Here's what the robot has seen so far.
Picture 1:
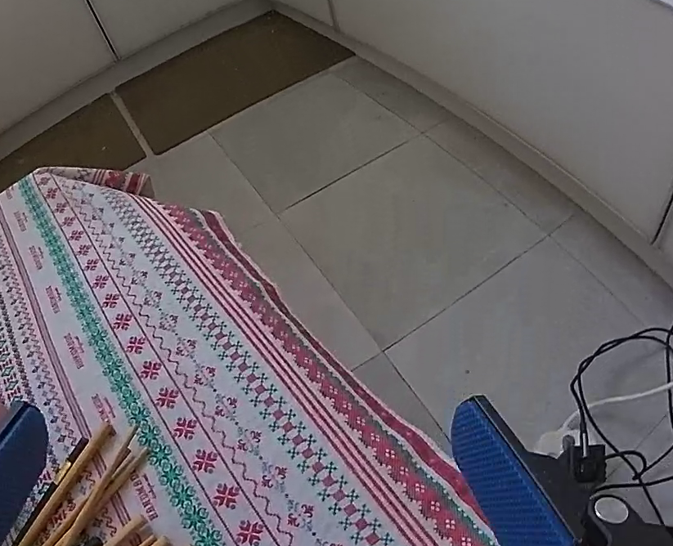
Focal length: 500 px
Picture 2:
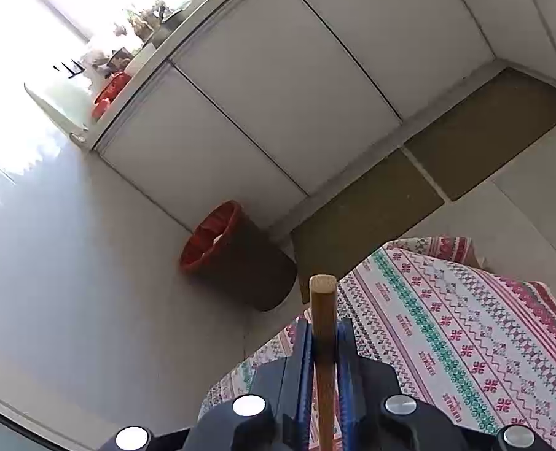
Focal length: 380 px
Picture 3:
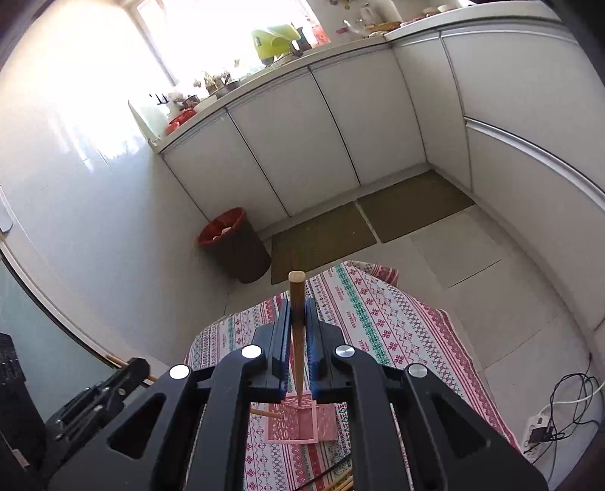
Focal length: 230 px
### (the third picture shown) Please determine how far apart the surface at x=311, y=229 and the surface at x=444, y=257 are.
~67.4 cm

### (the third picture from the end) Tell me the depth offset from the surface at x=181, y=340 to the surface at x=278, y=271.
~36.5 cm

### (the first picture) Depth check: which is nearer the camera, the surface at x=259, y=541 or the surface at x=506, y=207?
the surface at x=259, y=541

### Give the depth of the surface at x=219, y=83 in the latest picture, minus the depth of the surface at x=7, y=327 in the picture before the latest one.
61.7 cm

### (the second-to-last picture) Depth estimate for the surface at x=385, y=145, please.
~120.6 cm

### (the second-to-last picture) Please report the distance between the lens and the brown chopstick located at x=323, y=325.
~11.0 cm

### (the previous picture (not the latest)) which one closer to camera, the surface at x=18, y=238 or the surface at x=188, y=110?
the surface at x=18, y=238

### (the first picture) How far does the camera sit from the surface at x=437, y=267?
~68.3 cm

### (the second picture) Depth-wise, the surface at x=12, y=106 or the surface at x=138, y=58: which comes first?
the surface at x=12, y=106

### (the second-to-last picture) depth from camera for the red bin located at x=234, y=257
~107.3 cm

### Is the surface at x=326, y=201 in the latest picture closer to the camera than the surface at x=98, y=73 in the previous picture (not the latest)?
yes

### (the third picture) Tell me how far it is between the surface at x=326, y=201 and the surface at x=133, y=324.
~102.1 cm

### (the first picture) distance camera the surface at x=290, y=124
~92.8 cm

